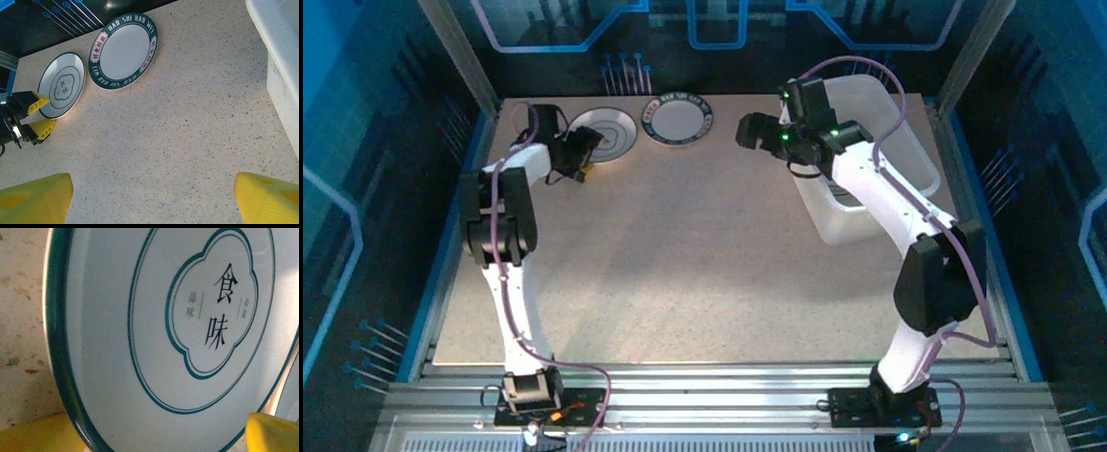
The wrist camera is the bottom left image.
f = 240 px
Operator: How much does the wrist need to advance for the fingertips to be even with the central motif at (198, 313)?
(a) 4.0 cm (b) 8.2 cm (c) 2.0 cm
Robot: a
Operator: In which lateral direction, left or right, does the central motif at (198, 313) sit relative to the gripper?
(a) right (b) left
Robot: a
